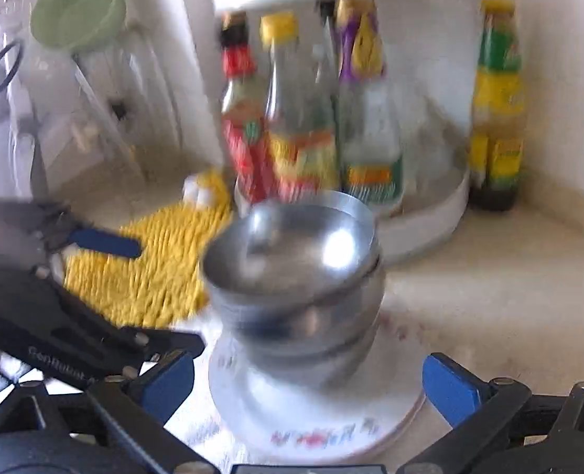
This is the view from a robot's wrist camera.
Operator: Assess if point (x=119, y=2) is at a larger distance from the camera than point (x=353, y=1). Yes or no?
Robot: yes
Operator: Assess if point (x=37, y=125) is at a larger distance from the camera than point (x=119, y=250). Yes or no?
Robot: yes
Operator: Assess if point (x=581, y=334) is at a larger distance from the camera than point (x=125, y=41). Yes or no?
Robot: no
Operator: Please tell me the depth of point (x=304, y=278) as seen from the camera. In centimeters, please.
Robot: 25.9 centimeters
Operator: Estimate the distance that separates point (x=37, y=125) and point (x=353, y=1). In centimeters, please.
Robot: 55.3 centimeters
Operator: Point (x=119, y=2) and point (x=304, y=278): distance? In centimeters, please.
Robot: 53.6 centimeters
